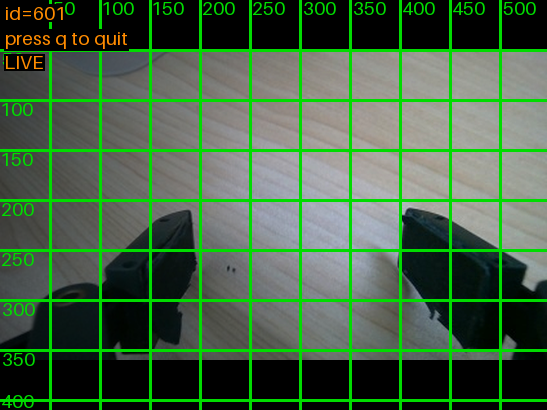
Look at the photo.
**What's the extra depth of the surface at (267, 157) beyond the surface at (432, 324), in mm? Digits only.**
35

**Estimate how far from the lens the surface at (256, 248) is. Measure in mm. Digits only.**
108

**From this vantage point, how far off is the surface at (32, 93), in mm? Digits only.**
153

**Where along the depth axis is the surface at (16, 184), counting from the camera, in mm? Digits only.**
124

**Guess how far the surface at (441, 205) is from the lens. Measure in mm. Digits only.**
117

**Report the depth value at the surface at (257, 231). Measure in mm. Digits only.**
112

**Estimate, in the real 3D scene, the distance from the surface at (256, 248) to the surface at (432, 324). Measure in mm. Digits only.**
67

